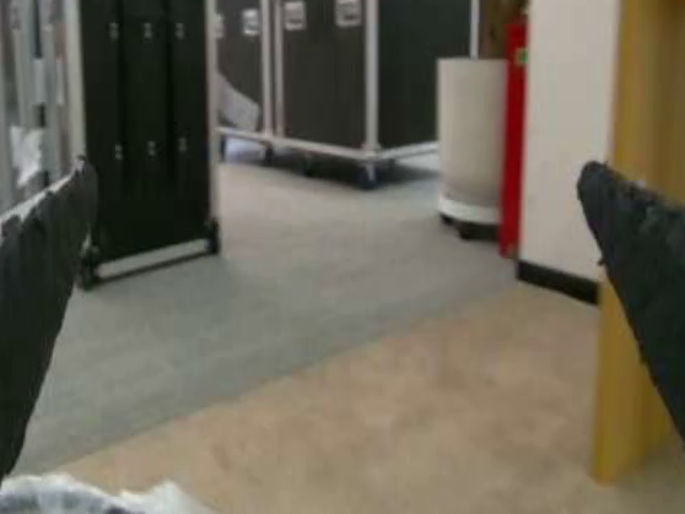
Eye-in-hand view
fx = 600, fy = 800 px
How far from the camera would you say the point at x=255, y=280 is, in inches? Its depth is about 70.3 in.
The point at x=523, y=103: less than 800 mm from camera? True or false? false
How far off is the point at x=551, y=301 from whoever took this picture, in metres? 1.620 m from the camera.
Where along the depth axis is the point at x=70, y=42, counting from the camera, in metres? 1.528 m or so.
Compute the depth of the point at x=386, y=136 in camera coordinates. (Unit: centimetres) 272.1 cm or so.
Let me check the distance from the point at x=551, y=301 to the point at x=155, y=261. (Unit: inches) That's roughly 46.7 in.
